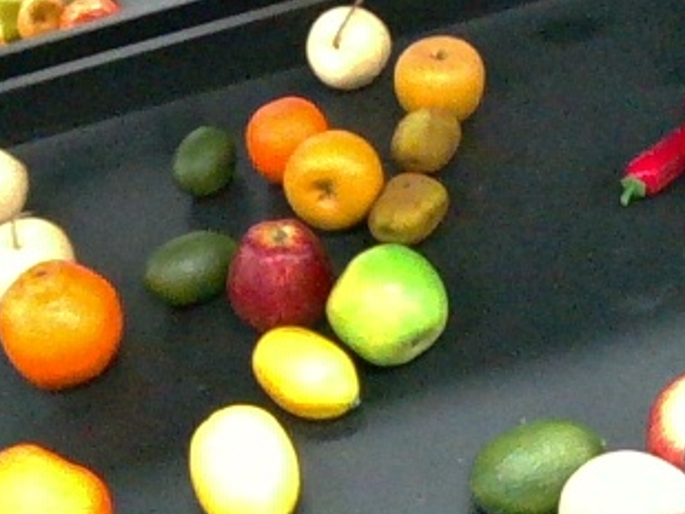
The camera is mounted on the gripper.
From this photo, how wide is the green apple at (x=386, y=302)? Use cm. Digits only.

8.5

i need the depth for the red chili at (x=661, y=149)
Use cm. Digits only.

72.2

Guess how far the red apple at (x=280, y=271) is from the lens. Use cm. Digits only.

65.2

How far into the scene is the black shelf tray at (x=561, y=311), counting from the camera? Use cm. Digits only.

64.8

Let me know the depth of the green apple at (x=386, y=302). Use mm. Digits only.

607

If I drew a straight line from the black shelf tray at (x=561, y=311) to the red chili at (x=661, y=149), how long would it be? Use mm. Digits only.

184

